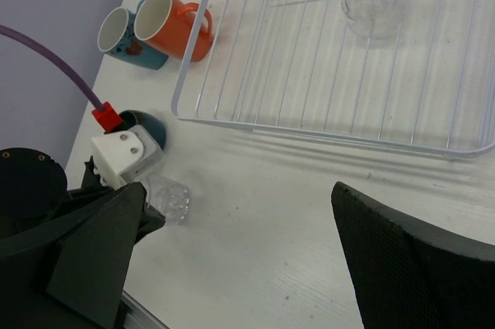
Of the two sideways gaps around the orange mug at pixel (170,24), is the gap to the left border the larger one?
no
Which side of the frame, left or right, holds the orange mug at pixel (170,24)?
left
